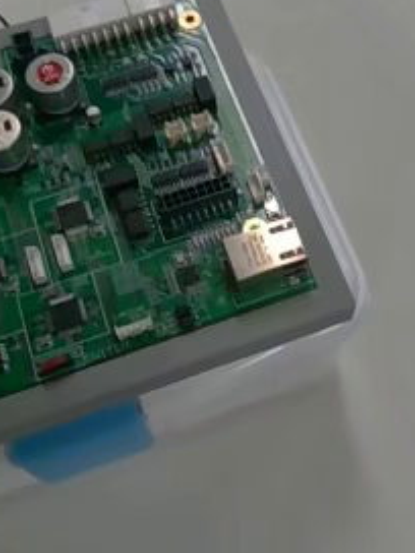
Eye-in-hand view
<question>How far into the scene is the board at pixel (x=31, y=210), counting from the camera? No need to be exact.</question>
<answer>Approximately 294 mm.</answer>
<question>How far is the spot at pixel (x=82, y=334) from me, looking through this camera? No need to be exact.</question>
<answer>273 mm, roughly.</answer>
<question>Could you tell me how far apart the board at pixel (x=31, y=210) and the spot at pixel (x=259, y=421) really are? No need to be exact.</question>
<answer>Just about 167 mm.</answer>
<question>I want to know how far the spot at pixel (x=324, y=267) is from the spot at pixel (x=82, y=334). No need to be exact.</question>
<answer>About 84 mm.</answer>
